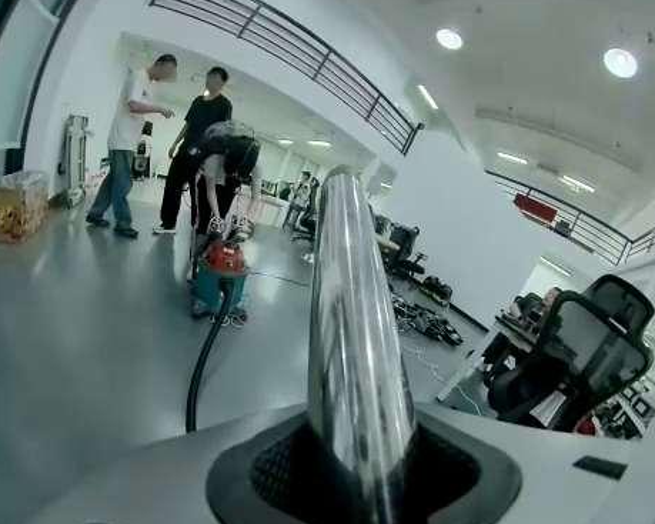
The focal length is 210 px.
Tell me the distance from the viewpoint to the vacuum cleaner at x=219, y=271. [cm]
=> 122.1 cm
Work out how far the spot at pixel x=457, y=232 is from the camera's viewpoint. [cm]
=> 415.8 cm
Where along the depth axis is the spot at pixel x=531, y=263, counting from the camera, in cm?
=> 307.6 cm
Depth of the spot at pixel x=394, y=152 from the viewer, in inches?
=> 206.2 in
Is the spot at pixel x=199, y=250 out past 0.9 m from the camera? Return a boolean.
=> true
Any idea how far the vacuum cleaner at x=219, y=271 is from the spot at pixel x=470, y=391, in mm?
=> 2235 mm
